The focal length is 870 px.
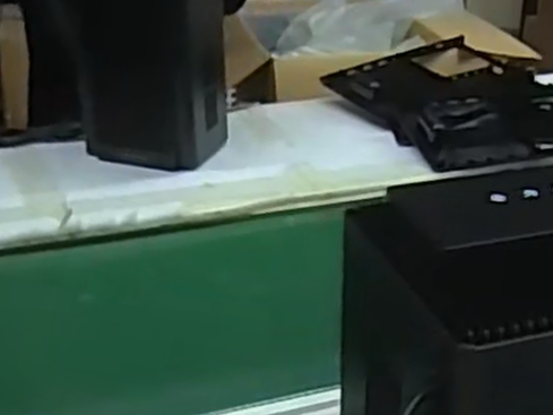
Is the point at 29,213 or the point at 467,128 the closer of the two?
the point at 29,213

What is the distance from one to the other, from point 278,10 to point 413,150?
1.025m

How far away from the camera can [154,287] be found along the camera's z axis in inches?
42.79

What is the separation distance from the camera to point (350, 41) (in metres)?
2.103

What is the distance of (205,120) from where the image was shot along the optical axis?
1337 millimetres

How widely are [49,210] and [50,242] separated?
7.1cm

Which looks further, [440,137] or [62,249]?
[440,137]

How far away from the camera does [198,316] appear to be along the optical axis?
106.1cm

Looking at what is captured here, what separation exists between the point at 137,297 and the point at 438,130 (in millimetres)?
569

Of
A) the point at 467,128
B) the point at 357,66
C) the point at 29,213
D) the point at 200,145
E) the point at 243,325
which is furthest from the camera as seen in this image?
the point at 357,66

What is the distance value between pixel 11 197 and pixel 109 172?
0.488 ft

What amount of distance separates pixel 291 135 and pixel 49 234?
1.621ft

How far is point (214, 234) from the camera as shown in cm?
115.1

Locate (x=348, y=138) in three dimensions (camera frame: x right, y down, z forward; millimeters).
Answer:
(122, -116, 1461)

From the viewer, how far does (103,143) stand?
4.470ft

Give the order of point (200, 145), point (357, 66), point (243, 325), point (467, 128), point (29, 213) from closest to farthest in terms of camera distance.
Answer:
1. point (243, 325)
2. point (29, 213)
3. point (200, 145)
4. point (467, 128)
5. point (357, 66)

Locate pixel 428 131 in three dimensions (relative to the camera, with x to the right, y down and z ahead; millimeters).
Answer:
(243, -121, 1386)

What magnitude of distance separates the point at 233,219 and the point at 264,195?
0.067 metres

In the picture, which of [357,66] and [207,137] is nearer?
[207,137]

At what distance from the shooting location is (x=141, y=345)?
3.404 feet

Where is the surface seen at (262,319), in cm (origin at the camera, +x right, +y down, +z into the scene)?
(-1.6, 13.3, 105.0)

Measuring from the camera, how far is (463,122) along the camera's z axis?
1.486 metres

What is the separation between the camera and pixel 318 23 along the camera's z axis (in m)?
2.195
